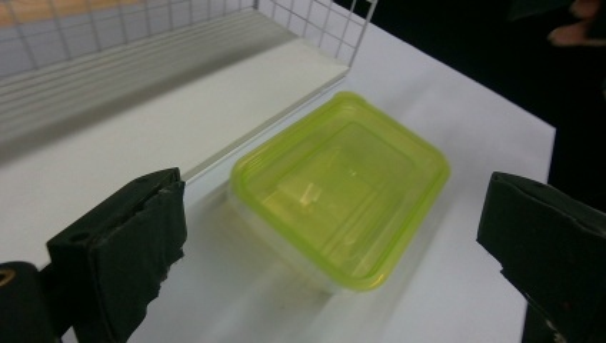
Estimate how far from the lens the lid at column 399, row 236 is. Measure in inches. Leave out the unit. 7.7
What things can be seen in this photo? A clear container with a yellow-green lid, a white surface, a white slatted panel, a wire grid and two dark gripper fingers are in view.
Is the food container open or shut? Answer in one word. Shut
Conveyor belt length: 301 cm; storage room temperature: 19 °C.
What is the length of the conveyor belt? The conveyor belt is 301 cm long.
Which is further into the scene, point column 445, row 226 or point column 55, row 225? point column 445, row 226
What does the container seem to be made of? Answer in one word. Plastic
